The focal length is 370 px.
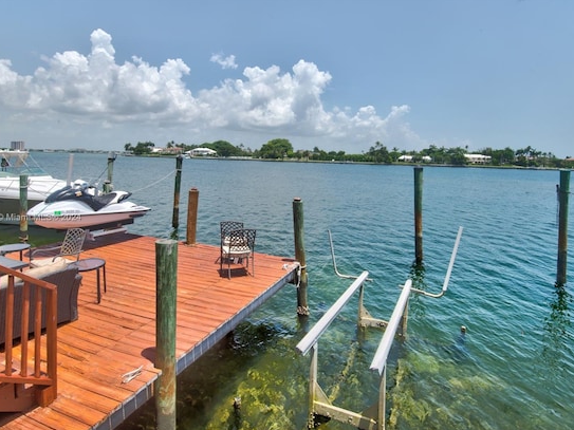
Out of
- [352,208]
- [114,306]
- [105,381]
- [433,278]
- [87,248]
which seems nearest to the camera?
[105,381]

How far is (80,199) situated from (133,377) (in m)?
9.16

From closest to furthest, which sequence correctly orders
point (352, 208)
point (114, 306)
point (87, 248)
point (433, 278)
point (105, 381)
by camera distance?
1. point (105, 381)
2. point (114, 306)
3. point (87, 248)
4. point (433, 278)
5. point (352, 208)

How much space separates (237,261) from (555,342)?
25.5 feet

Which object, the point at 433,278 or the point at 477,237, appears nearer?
the point at 433,278

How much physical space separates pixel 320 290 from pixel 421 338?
3.36m

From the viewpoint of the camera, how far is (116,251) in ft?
31.0

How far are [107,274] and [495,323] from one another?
30.7 feet

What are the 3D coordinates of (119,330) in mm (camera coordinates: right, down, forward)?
(-2425, 1676, 5381)

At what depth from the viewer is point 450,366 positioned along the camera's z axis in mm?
7493

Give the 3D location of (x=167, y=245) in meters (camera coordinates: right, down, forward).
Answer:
(-1.38, 0.36, 4.30)

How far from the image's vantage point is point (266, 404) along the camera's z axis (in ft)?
19.2

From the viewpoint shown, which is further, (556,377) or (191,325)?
(556,377)

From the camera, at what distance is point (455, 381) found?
6.93m

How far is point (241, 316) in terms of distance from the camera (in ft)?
20.8

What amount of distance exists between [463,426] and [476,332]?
3.81 metres

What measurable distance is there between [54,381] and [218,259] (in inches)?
219

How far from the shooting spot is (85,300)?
6278 millimetres

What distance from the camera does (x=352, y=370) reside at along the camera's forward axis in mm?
7037

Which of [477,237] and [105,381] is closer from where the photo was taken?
[105,381]

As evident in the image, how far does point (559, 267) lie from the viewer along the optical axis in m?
12.1

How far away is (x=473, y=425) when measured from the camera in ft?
19.0

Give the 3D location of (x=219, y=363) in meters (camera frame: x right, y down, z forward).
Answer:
(-1.25, 2.76, 6.87)
